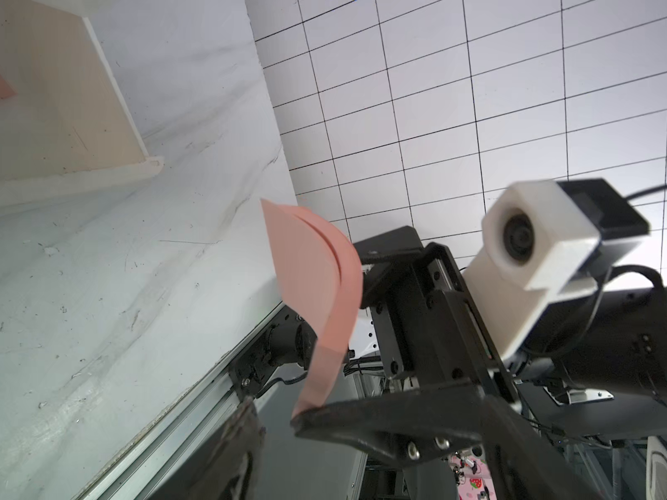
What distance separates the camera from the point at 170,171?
386 mm

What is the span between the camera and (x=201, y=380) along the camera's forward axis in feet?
1.27

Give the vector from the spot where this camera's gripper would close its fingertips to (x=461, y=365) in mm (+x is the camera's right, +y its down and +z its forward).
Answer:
(54, 3, 40)

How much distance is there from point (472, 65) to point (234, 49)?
466 mm

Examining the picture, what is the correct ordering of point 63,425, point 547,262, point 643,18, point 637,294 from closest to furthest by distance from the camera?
point 547,262, point 637,294, point 63,425, point 643,18

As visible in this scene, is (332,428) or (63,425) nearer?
(332,428)

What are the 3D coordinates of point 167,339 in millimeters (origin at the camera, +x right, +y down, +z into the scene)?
(-191, 99, 352)

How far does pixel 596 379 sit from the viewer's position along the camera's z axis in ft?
0.49

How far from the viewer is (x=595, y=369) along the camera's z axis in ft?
0.49

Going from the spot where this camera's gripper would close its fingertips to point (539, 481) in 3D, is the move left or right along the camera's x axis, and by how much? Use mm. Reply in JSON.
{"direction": "right", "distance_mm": 35}

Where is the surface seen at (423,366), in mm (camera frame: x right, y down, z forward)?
(54, 65, 162)

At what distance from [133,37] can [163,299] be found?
295mm

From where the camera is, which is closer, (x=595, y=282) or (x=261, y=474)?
(x=595, y=282)

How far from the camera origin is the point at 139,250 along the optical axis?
1.103 feet

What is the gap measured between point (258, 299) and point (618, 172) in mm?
748

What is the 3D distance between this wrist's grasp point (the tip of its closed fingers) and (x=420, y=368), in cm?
8.3

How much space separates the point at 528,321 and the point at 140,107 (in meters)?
0.44

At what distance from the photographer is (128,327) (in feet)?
1.03

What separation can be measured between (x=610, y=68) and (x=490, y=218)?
659 millimetres

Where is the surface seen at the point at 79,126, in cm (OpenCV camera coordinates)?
(-23.6, -10.9, 29.4)

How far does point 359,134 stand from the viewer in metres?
0.65

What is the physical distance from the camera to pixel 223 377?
417 millimetres

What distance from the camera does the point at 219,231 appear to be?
1.480 feet

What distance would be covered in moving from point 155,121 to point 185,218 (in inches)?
4.56

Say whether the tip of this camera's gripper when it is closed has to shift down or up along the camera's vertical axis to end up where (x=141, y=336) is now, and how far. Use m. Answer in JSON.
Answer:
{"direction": "down", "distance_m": 0.037}

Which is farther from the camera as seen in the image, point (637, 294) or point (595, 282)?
point (637, 294)

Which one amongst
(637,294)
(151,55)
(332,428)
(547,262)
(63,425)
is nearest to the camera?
(547,262)
